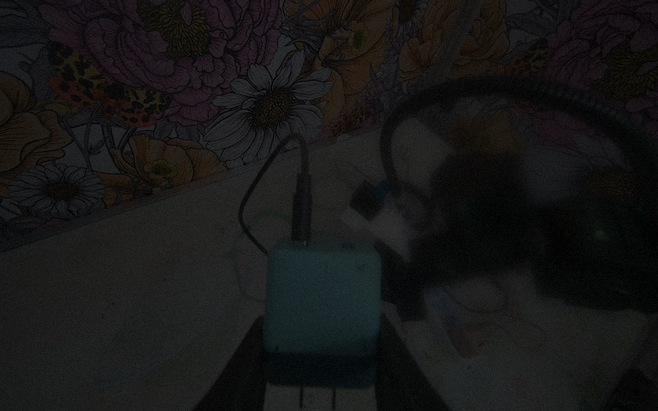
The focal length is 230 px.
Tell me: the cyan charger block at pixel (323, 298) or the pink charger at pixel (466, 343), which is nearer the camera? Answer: The cyan charger block.
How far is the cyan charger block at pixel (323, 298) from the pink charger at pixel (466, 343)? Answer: 39.9 cm.
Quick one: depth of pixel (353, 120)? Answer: 74.2 cm.
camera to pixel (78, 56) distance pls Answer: 34.2 cm.
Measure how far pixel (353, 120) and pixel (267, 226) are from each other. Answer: 43.3 cm.
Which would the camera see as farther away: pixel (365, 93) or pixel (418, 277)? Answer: Pixel (365, 93).
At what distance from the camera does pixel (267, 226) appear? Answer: 51.6 cm.
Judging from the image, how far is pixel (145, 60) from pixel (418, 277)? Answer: 51.6 cm.
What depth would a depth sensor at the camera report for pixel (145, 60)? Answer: 38.4 cm.
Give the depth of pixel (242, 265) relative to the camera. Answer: 46.0 cm.
